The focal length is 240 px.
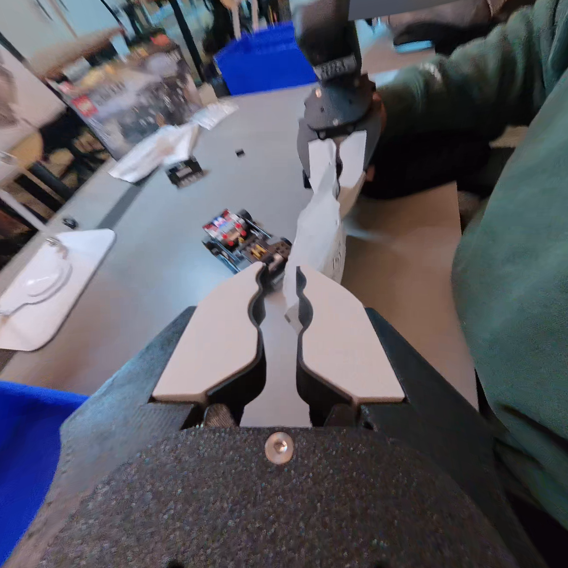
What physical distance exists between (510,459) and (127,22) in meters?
5.763

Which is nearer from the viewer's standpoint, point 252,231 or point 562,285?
point 562,285

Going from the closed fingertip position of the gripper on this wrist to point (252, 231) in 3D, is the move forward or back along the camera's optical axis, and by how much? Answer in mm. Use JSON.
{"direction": "forward", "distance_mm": 203}

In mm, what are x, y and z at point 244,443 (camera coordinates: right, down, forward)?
(-8, 33, 49)

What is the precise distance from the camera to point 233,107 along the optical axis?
604 mm

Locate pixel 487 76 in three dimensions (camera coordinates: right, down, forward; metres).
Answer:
(0.239, -0.243, 0.279)

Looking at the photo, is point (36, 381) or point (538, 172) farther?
point (36, 381)

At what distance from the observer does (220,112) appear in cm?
60.5

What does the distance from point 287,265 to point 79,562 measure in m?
0.161

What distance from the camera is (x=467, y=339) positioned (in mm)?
213

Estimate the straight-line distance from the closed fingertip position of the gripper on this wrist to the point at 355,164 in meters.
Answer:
0.176

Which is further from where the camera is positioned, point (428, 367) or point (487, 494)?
point (428, 367)

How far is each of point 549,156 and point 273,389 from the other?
29.0cm

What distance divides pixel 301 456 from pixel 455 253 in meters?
0.295

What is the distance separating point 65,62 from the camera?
4.521ft

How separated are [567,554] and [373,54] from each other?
1023 millimetres

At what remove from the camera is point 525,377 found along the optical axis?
0.153 metres

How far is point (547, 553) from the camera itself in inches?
8.59

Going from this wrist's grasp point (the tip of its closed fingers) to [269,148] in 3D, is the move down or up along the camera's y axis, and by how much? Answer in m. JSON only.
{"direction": "up", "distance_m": 0.260}

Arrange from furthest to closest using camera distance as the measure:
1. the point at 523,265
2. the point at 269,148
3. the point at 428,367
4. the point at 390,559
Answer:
the point at 269,148 → the point at 523,265 → the point at 428,367 → the point at 390,559

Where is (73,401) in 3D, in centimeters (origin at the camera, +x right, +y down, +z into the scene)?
(-15.1, 8.4, 17.1)

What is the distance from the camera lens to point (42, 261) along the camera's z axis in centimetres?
43.0

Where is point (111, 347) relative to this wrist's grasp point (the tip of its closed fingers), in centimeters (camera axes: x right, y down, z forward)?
(-22.4, 9.2, 16.7)

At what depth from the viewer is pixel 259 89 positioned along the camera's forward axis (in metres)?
0.713

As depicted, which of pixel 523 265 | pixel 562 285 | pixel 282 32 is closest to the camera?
pixel 562 285

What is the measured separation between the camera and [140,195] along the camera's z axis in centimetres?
49.1

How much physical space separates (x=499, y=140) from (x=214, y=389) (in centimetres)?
55.9
